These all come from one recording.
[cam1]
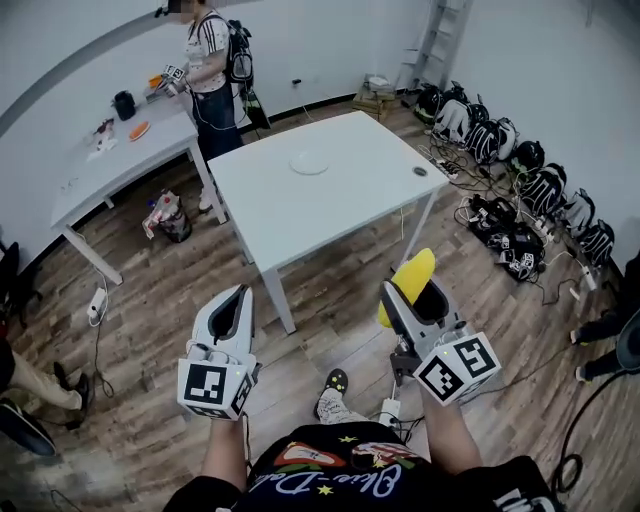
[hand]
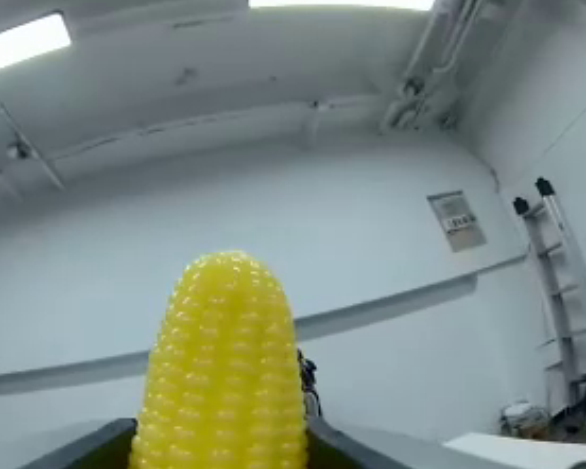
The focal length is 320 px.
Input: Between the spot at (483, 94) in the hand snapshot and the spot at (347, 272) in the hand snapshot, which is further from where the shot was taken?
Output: spot at (483, 94) in the hand snapshot
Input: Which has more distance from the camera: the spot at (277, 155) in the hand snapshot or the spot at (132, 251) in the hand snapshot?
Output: spot at (277, 155) in the hand snapshot
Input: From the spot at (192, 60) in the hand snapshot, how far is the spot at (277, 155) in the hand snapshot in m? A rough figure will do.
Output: 1.1
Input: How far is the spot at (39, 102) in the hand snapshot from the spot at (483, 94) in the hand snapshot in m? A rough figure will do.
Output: 3.9
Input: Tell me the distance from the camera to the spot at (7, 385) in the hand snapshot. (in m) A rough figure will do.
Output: 1.7
